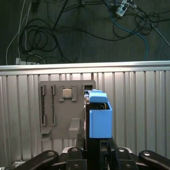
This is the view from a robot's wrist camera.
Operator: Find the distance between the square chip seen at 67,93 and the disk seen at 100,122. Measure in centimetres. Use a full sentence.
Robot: A straight line from the square chip seen at 67,93 to the disk seen at 100,122 would be 39 cm long.
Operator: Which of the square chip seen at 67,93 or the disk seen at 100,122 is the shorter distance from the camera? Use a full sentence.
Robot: Of the disk seen at 100,122 and the square chip seen at 67,93, the one nearer the lens is the disk.
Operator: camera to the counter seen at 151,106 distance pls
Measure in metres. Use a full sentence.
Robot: The z-distance from the camera to the counter seen at 151,106 is 0.53 m.
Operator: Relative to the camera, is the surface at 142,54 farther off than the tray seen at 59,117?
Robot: yes
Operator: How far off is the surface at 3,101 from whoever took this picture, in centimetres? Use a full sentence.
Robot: The camera is separated from the surface at 3,101 by 53 cm.
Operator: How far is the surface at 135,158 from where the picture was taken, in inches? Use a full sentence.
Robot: The surface at 135,158 appears at a camera distance of 4 in.
